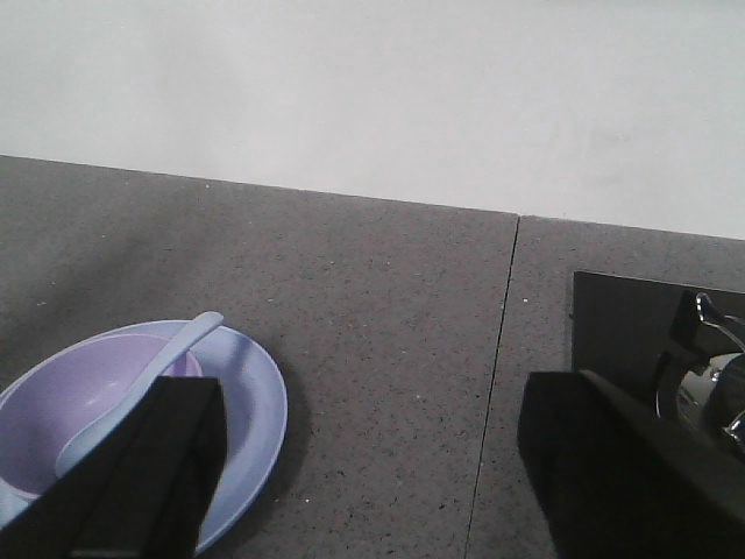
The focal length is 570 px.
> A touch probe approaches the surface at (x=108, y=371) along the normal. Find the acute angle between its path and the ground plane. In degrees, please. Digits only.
15
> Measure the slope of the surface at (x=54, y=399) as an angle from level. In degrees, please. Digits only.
77
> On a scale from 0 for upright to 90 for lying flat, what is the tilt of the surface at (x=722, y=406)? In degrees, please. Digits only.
25
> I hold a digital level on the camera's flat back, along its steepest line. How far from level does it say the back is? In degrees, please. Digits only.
52
